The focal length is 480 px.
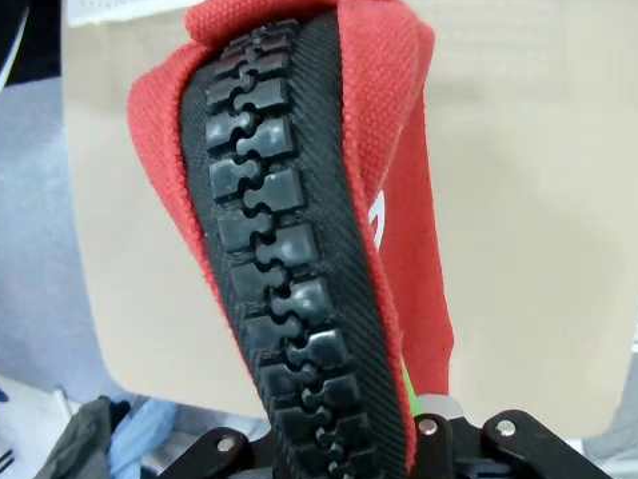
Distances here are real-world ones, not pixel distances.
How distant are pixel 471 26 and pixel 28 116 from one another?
1792mm

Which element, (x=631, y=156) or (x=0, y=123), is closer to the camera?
(x=631, y=156)

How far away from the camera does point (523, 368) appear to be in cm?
42.8

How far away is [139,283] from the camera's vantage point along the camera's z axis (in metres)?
0.515

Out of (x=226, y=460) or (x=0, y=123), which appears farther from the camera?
(x=0, y=123)

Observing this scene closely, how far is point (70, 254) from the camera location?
1726 mm

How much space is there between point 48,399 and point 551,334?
242.0 centimetres

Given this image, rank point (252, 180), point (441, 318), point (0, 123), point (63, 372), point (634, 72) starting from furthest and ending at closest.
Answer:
point (63, 372) > point (0, 123) > point (634, 72) > point (441, 318) > point (252, 180)

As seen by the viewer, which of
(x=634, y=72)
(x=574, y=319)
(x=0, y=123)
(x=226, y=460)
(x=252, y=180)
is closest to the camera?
(x=252, y=180)

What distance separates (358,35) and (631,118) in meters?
0.376

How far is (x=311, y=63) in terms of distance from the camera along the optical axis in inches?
2.77

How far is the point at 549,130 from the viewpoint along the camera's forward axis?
36.5 centimetres

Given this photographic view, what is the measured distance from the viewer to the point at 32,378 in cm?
207.8

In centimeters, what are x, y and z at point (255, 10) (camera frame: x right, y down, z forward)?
(-1.2, -4.3, 8.4)

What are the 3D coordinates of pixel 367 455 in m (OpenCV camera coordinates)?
(0.008, 0.036, 0.074)

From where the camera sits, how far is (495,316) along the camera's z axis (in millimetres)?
422

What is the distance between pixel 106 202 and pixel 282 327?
1.598 ft

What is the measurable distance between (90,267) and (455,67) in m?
0.449

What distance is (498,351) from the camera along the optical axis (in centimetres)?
43.0

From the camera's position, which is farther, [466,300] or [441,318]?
[466,300]

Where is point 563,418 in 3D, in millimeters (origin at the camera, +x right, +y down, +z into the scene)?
(251, 185, 431)

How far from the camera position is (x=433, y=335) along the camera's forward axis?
165 mm

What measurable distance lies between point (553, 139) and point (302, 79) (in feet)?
1.187
